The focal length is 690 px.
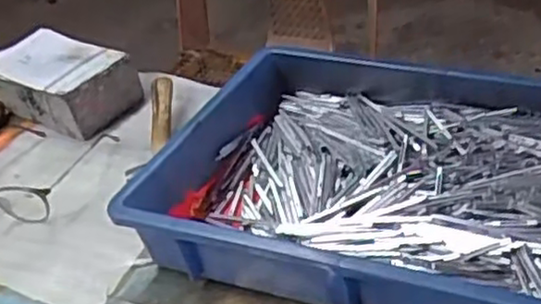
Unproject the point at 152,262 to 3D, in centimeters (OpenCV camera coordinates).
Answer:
(-10.2, 9.8, 63.2)

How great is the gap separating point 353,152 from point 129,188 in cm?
20.6

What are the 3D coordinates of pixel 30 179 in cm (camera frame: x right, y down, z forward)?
(-24.3, 3.0, 76.4)

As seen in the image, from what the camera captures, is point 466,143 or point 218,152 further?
point 218,152

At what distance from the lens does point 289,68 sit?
0.728m

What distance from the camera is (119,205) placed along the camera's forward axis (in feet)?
1.907

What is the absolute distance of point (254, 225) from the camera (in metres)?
0.629

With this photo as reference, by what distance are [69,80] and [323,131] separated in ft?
0.916

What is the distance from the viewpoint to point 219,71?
112.5 centimetres

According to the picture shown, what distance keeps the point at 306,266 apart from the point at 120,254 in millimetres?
204

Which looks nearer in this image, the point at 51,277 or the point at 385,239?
the point at 385,239

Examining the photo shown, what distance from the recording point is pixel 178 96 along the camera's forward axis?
826 millimetres

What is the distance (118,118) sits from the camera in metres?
0.820

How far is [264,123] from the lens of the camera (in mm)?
734

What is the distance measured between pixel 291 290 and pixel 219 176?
15.9 centimetres

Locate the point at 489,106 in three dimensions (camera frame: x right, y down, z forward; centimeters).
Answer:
(20.9, -4.4, 64.2)

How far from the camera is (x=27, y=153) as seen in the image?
2.594ft

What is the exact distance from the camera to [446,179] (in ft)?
1.933

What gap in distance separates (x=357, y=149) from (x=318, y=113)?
7.7 cm

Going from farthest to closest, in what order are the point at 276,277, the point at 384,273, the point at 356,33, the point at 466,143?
the point at 356,33, the point at 466,143, the point at 276,277, the point at 384,273

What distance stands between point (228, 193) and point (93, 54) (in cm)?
26.2

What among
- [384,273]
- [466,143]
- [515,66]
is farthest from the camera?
[515,66]

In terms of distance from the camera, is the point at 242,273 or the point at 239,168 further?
the point at 239,168
